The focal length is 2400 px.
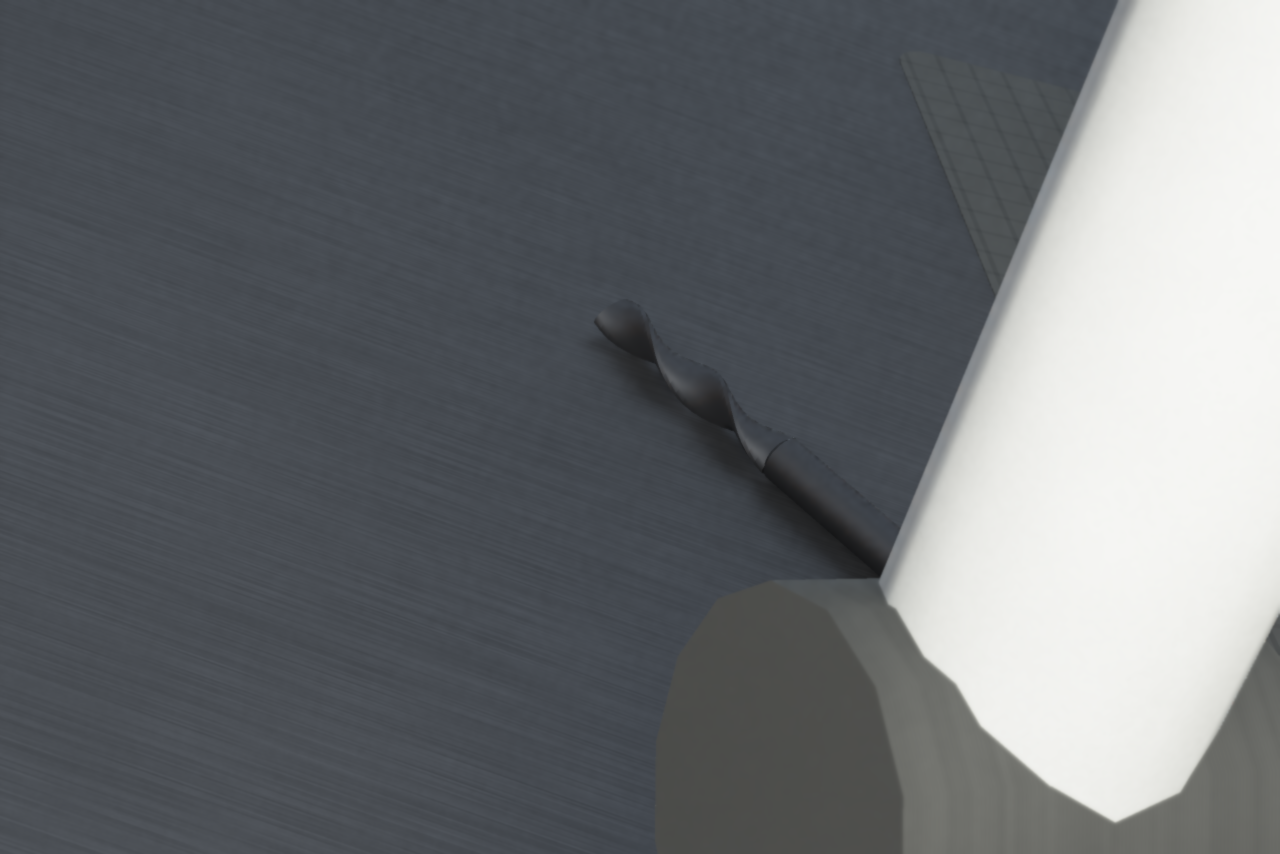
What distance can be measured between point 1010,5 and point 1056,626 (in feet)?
2.088

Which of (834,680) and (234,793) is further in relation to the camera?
(234,793)

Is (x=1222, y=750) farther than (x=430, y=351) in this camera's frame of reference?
No

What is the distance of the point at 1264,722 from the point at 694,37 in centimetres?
50.0

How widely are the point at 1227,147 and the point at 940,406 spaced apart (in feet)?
1.261

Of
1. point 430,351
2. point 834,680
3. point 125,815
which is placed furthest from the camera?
point 430,351

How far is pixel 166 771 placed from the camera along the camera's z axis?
41.5cm

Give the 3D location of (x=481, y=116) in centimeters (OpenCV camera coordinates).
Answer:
(-4.3, -8.4, 65.3)

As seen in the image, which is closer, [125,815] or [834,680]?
[834,680]

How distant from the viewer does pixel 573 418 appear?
545mm

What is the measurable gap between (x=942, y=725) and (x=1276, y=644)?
33.3 cm

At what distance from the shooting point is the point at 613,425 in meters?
0.548

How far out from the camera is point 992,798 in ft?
0.812

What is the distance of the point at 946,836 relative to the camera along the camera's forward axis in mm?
245

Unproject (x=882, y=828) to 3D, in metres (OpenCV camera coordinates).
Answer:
(0.025, 0.041, 0.245)

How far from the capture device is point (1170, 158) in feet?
0.731

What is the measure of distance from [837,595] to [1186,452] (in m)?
0.046

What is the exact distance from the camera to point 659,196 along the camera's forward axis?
2.124ft

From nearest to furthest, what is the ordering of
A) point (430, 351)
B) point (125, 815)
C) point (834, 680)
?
point (834, 680)
point (125, 815)
point (430, 351)

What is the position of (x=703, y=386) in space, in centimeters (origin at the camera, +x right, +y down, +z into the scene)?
(1.5, -0.9, 55.9)

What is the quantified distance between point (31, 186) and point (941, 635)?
0.356m

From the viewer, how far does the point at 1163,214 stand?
8.84 inches

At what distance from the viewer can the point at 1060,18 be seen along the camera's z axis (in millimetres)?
855
